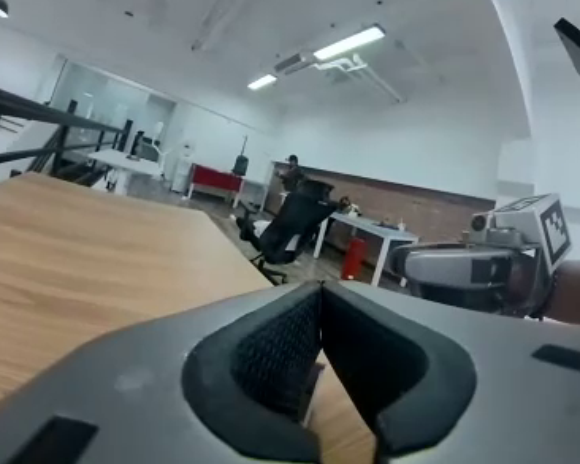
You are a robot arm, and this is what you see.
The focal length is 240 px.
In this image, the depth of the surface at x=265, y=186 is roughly 5.3 m.
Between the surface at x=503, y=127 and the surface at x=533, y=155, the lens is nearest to the surface at x=533, y=155.
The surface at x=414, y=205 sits 3.0 m from the camera.
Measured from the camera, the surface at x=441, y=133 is 2.6 m away.
